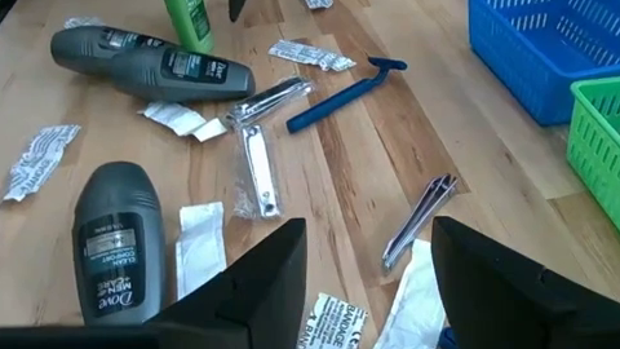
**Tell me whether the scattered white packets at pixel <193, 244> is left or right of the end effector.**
left

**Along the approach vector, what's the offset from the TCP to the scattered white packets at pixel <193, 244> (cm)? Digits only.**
11.5

